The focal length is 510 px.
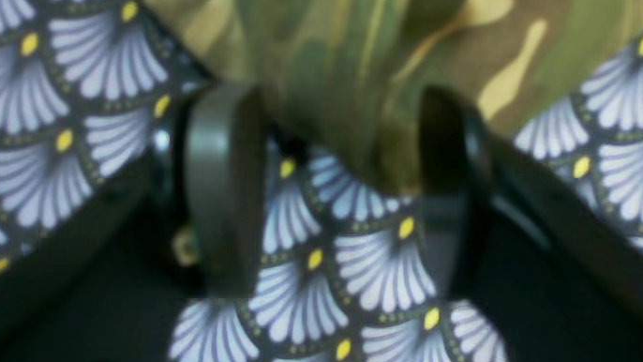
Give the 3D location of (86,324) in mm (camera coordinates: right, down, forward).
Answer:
(-30, 18, 68)

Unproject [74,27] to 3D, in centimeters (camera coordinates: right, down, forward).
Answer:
(-6.9, -4.3, 14.4)

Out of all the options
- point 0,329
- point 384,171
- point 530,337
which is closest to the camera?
point 0,329

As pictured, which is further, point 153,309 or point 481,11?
point 481,11

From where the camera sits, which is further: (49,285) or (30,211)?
(30,211)

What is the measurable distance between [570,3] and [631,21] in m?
0.019

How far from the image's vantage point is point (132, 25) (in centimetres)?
14.5

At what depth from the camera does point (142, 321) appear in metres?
0.083

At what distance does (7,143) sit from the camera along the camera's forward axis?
0.147m

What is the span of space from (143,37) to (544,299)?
123 mm

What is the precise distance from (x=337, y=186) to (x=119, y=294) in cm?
8.6

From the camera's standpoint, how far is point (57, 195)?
149 millimetres

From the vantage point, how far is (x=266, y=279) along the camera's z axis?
0.155 metres

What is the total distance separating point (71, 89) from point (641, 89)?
0.555ft

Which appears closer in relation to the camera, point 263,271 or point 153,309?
point 153,309

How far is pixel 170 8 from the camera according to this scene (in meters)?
0.135

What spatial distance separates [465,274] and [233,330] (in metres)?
0.085

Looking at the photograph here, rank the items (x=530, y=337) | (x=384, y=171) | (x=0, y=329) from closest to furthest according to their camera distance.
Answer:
(x=0, y=329) → (x=530, y=337) → (x=384, y=171)

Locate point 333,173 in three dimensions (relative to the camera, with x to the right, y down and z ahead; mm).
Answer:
(4, -3, 153)

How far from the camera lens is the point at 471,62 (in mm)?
141

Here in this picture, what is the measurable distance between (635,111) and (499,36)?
0.172ft

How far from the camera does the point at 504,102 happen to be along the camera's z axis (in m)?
0.144

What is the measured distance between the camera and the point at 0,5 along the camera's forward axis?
142 millimetres
